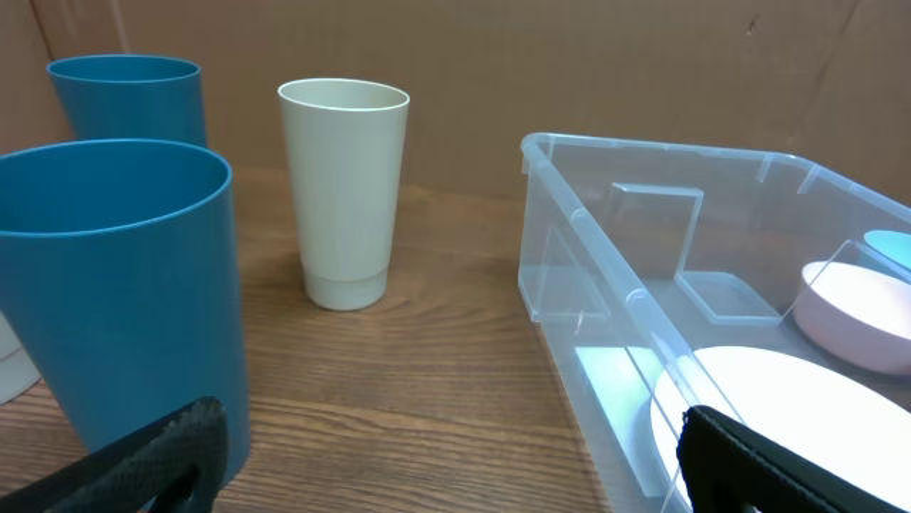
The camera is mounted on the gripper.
### Would the blue cup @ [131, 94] be in the half of this photo touching the neighbouring image if the neighbour went on the left?
yes

### For a person standing where the camera is and facing the same way, which hand, left or right, is nearer to the blue cup?
left

